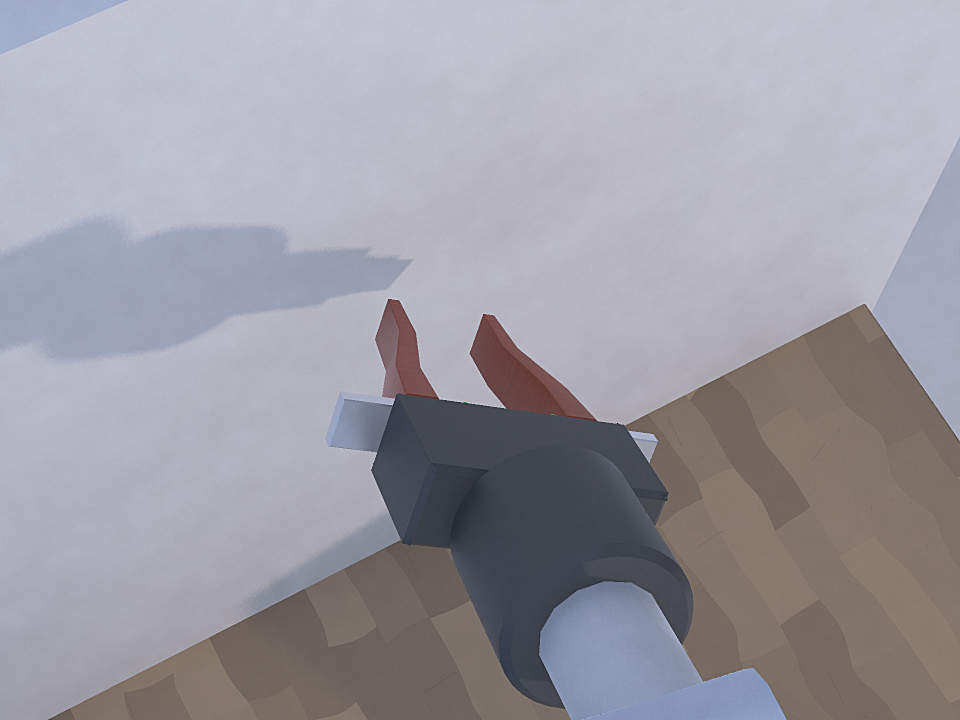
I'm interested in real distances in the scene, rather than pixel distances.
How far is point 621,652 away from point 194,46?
220 mm

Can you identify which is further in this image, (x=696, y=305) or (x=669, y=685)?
(x=696, y=305)

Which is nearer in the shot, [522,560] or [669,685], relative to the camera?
[669,685]

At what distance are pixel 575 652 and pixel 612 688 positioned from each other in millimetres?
22

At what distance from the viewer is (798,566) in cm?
110.4

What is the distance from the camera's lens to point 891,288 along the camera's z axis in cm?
191.3

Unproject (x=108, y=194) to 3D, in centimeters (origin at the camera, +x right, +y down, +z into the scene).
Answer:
(-12.0, -5.4, 62.9)

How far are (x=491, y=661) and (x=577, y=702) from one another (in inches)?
20.33

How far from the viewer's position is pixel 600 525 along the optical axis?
1.955ft

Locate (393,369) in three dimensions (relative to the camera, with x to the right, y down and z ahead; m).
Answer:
(-0.031, 0.003, 0.701)

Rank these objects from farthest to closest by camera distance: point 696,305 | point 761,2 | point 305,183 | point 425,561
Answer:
point 425,561, point 696,305, point 761,2, point 305,183

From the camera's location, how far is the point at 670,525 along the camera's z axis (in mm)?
1112

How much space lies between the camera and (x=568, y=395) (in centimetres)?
72.0

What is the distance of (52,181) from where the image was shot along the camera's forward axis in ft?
1.988

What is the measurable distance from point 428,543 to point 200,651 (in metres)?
0.463

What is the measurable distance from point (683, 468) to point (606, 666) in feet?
1.872

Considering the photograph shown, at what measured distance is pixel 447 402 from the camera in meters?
0.672

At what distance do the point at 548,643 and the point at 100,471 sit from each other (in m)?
0.290

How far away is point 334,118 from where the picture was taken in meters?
0.661

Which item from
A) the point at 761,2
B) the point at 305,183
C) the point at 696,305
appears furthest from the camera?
the point at 696,305

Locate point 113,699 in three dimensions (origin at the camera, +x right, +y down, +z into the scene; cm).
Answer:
(-20.0, 18.5, 106.2)

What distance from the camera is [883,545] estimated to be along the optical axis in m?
1.111
